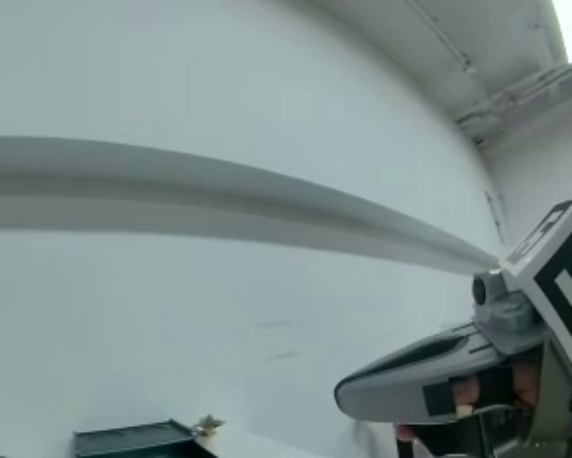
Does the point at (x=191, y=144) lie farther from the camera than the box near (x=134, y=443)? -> yes
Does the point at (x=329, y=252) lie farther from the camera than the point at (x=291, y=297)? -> yes
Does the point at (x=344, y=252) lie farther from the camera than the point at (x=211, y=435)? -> yes
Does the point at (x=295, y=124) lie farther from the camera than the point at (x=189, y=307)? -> yes
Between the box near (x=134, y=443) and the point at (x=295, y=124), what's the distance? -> 105.9 centimeters
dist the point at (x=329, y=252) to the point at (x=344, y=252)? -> 10.2 centimeters
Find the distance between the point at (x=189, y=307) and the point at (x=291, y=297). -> 37.8 centimeters
